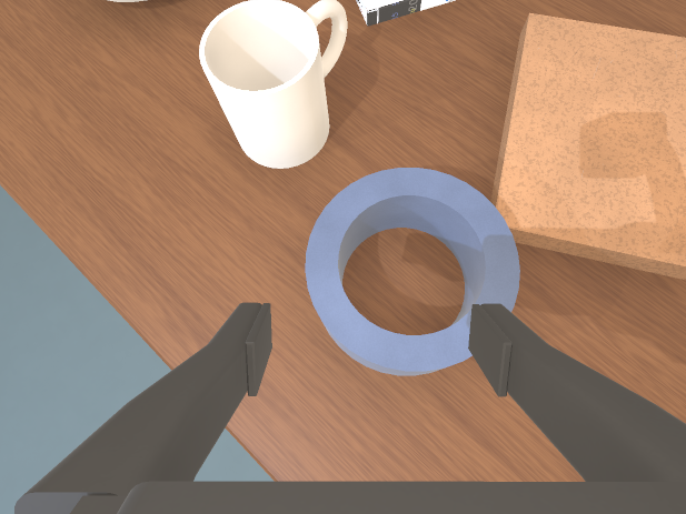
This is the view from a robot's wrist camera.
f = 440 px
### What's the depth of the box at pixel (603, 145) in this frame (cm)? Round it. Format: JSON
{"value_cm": 27}

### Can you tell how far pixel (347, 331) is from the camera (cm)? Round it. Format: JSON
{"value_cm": 22}

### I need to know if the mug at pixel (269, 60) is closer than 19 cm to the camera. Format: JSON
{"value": false}

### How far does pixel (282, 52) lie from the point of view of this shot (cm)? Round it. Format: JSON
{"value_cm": 28}

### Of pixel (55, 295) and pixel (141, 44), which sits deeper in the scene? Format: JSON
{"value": "pixel (55, 295)"}

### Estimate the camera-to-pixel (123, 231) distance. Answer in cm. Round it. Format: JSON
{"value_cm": 29}

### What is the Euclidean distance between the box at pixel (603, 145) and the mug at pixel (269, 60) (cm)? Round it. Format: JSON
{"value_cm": 22}

